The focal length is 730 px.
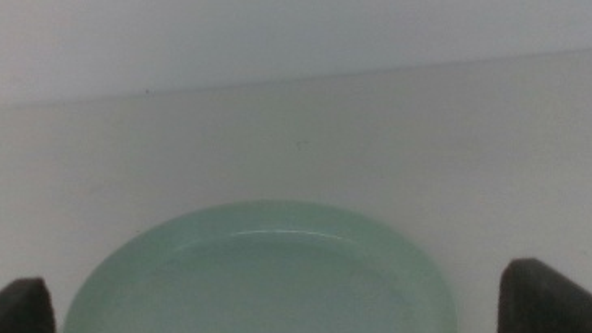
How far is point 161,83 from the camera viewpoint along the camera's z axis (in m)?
0.647

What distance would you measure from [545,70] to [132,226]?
398 mm

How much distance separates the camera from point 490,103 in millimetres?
602

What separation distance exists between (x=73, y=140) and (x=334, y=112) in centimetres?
21.2

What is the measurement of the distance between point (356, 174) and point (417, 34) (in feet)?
0.662

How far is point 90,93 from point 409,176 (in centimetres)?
30.3

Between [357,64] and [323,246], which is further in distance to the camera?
[357,64]

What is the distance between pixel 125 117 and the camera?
615mm

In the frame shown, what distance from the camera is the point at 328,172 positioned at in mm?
513

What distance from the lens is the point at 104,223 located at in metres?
0.468

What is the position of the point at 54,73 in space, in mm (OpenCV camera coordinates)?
(-211, -81, 630)

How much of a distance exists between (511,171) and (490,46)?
202mm

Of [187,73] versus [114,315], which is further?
[187,73]

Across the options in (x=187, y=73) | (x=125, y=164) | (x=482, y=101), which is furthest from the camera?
(x=187, y=73)

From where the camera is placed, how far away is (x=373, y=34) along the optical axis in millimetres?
650

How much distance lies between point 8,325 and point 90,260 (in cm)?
34.7

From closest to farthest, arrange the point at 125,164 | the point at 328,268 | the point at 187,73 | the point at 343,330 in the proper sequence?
the point at 343,330 < the point at 328,268 < the point at 125,164 < the point at 187,73

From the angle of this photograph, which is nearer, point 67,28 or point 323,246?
point 323,246

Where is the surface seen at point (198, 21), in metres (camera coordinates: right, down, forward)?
(-0.084, -0.124, 0.624)

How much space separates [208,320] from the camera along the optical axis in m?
0.377

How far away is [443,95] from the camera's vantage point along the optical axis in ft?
2.044

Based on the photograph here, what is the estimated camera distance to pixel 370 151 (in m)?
0.540

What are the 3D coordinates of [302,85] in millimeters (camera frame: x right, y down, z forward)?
(6, -73, 657)
